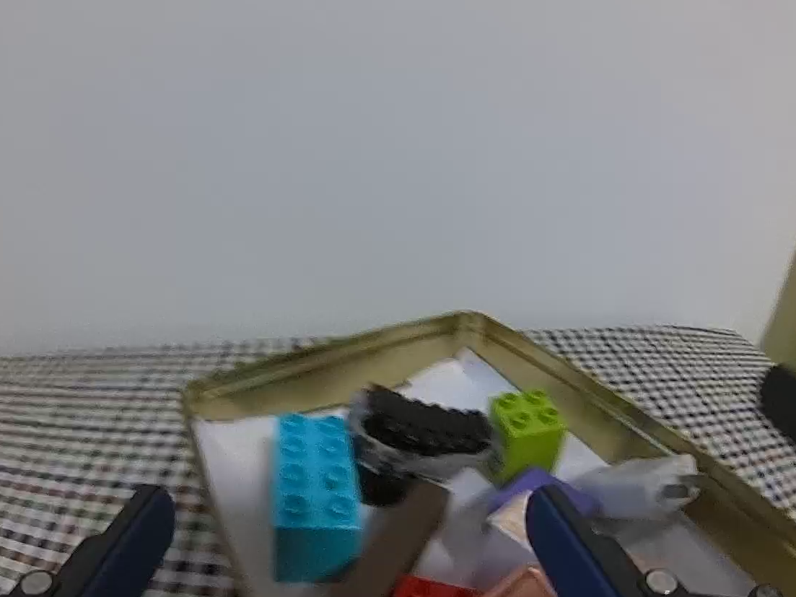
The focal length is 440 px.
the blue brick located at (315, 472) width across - 31 mm
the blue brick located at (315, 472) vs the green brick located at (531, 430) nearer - The blue brick
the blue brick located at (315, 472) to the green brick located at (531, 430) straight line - 106 mm
